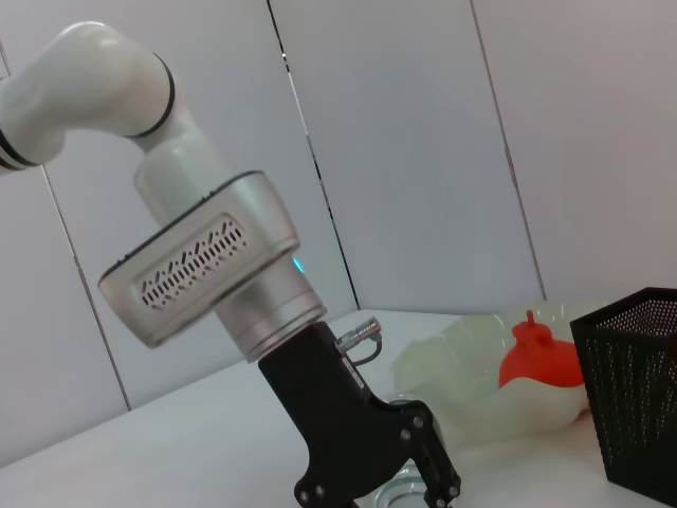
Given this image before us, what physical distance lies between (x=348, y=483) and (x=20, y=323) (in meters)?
0.66

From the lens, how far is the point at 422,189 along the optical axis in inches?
35.07

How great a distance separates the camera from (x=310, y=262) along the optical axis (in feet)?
3.51

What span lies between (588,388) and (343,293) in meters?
0.71

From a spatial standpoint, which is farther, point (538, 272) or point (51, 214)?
point (51, 214)

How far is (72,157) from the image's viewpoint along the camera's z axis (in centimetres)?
88.8

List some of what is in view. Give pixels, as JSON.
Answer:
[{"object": "clear bottle", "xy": [397, 493]}]

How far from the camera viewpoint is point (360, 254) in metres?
1.06

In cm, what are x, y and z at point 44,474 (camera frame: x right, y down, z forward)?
(-34.9, 25.5, 75.1)

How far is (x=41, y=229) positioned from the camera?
871 millimetres

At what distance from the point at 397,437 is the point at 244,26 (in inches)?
32.33

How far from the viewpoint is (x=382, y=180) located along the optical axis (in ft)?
3.13

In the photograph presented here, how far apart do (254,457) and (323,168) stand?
1.828ft

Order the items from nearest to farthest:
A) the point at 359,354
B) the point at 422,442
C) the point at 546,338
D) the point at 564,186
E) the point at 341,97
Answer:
the point at 422,442, the point at 546,338, the point at 564,186, the point at 359,354, the point at 341,97

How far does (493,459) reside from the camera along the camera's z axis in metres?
0.49

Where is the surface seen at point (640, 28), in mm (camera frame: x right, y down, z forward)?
(267, -206, 587)

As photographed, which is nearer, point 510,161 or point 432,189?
point 510,161

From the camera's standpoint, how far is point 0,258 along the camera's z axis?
846 mm
